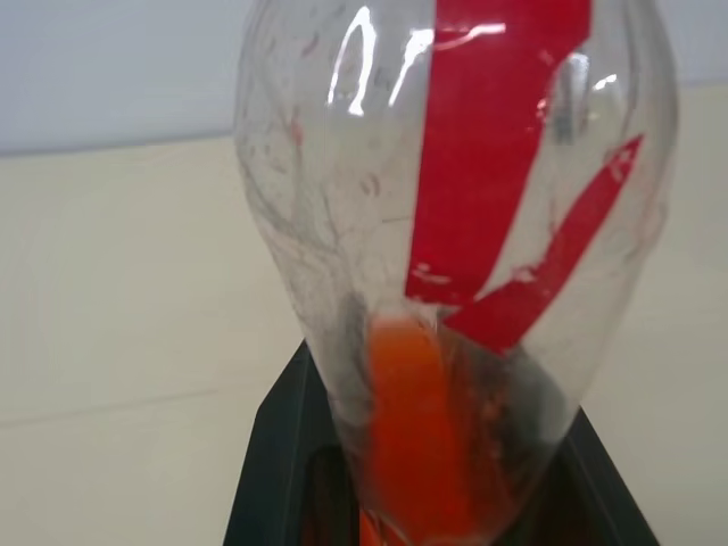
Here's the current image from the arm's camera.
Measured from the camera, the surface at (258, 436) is 6.4 cm away.
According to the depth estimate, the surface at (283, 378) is 7.4 cm from the camera.
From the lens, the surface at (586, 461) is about 6.3 cm away.
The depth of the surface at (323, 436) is 6.2 cm.
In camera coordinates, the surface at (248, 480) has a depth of 5.9 cm.
